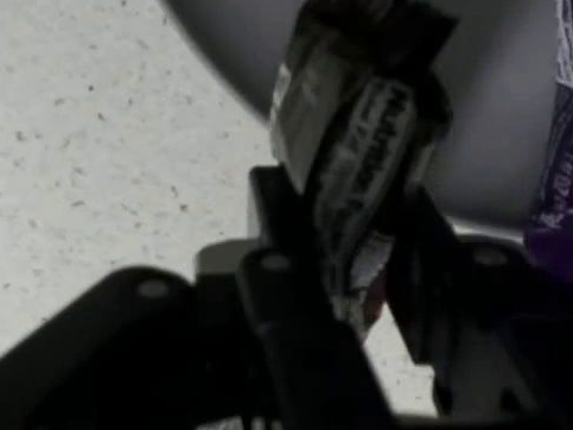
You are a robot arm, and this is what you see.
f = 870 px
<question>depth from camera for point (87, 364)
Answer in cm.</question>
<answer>10.4 centimeters</answer>
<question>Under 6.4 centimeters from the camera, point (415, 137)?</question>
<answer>no</answer>
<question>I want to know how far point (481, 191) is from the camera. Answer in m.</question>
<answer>0.245 meters</answer>
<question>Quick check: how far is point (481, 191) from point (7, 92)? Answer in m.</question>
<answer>0.130 meters</answer>
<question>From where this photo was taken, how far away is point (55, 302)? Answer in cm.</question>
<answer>25.7 centimeters</answer>
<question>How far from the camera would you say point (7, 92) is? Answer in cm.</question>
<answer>22.1 centimeters</answer>
